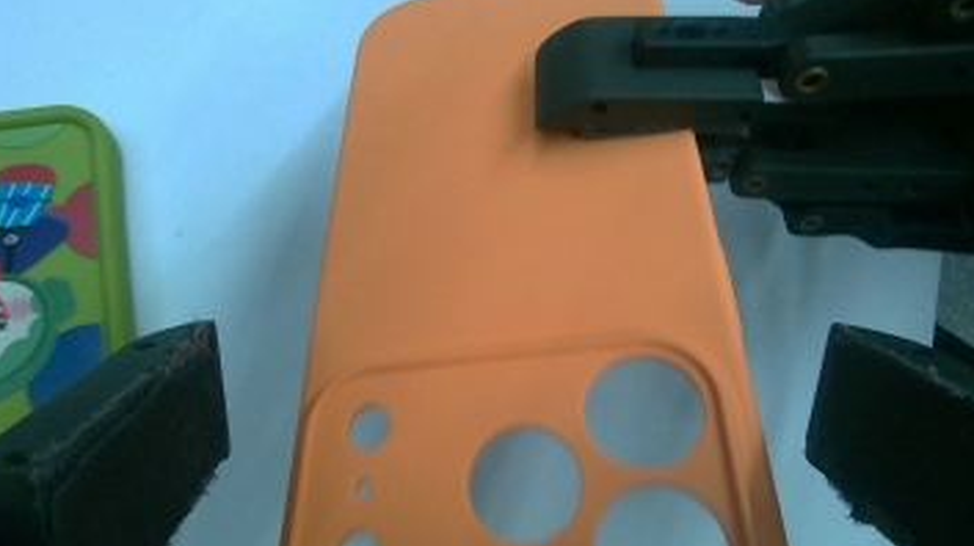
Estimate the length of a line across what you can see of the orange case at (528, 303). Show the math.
Actual span ≈ 8.2 cm
Edge pixels: (318, 303), (735, 303)
Span in the image = 735 - 318 = 417 px
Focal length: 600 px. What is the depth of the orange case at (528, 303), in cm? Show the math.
Depth = focal length · actual span / span in the image = 600 · 8.2 / 417 = 11.8 cm
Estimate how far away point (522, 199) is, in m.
0.128
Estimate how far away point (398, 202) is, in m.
0.136
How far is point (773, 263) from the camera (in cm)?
23.2
